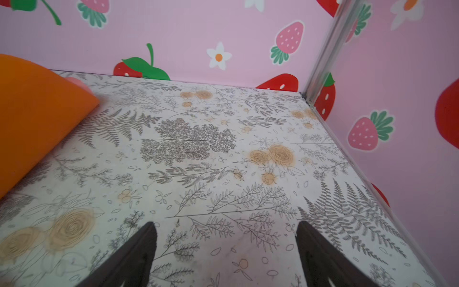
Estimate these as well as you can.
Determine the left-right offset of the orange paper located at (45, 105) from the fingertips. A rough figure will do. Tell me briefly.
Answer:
From here, 239 mm to the left.
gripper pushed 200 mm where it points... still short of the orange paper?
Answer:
nope
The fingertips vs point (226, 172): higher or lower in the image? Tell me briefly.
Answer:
The fingertips are lower in the image.
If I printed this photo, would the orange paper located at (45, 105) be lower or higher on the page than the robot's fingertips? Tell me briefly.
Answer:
The orange paper located at (45, 105) is higher in the photo.
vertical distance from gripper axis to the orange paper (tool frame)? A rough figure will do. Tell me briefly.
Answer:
29 mm up.
